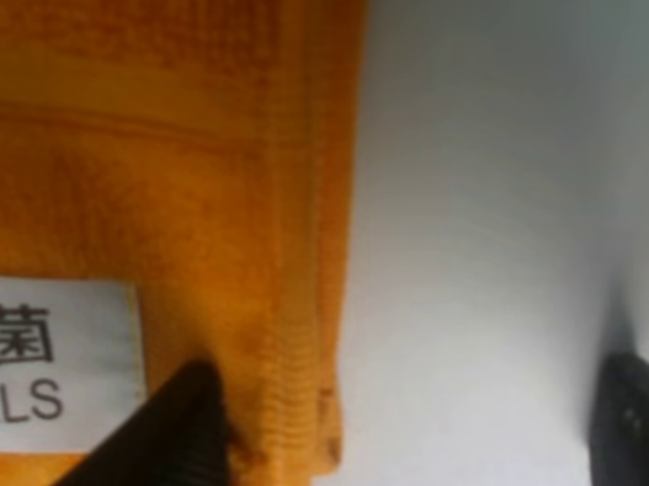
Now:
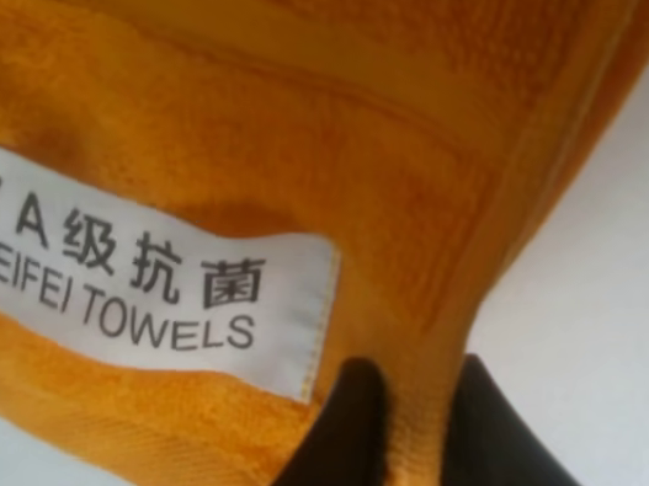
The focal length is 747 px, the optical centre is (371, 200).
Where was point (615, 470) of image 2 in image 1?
out of view
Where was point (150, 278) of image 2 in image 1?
out of view
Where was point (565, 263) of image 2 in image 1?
[402, 294]
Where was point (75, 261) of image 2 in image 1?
out of view
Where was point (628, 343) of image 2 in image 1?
[489, 373]
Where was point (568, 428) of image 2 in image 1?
[442, 476]
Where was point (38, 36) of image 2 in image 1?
out of view
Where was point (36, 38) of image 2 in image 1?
out of view
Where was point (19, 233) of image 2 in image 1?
out of view
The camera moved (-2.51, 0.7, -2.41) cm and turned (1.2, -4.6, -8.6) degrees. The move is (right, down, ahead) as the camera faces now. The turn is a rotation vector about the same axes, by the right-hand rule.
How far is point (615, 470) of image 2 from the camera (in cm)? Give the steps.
In image 1: out of view, so can't triangulate
Estimated depth: about 15.8 cm
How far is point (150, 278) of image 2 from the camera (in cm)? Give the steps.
In image 1: out of view, so can't triangulate
Estimated depth: about 14.2 cm
